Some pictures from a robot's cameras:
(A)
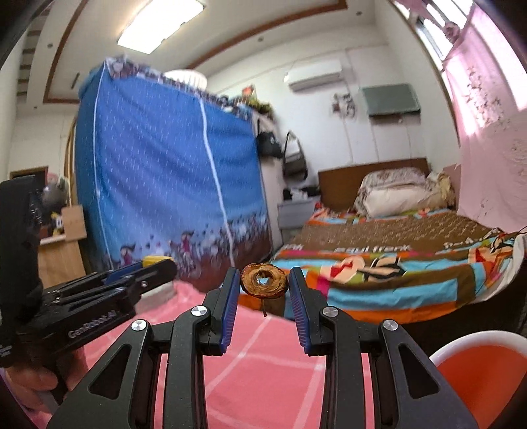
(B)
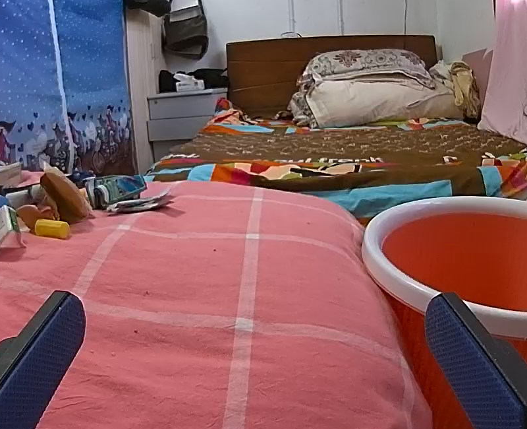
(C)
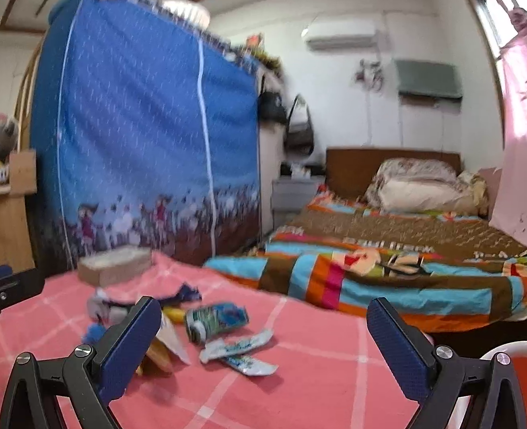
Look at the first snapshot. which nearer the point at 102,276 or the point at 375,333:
The point at 375,333.
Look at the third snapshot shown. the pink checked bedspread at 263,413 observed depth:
13.7 centimeters.
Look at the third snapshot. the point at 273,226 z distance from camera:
229.3 centimeters.
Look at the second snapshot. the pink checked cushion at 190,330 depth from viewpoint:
22.2 centimeters.
